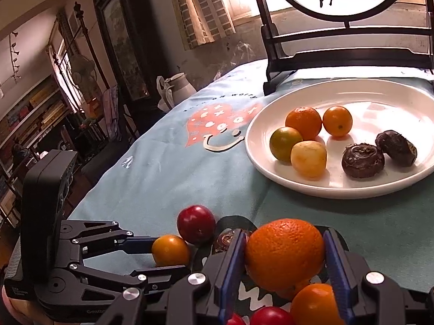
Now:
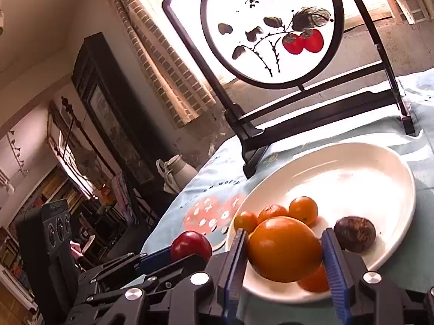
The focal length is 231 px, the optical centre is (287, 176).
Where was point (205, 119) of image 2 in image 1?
[218, 46]
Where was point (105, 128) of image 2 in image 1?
[112, 38]
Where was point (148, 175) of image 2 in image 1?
[143, 93]
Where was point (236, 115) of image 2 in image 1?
[271, 32]
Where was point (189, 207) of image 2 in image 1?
[195, 110]
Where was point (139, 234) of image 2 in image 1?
[118, 151]
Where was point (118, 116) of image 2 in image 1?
[130, 27]
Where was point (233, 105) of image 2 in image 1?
[271, 23]
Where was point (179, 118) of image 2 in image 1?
[194, 38]
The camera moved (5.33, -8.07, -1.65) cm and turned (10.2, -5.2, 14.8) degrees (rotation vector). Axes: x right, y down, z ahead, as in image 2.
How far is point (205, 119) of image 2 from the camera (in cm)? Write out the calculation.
Match in image 1: (218, 46)
Lens distortion: too large to triangulate
Depth by eye ~ 132.8 cm
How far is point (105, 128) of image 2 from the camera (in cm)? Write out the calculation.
Match in image 1: (112, 38)
Lens distortion: too large to triangulate
Depth by eye ~ 141.5 cm
